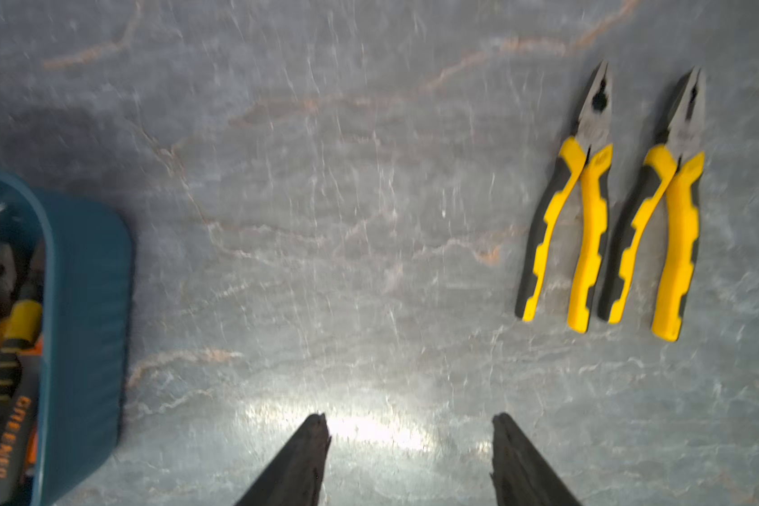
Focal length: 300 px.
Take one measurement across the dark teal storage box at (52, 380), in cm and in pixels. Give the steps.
Physical size ≈ 20.0 cm
Opposite edges: (52, 192), (52, 503)
Size in pixels = 503 - 192 = 311 px
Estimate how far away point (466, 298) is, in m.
0.239
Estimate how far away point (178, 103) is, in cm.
25.0
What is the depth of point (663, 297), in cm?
21.9
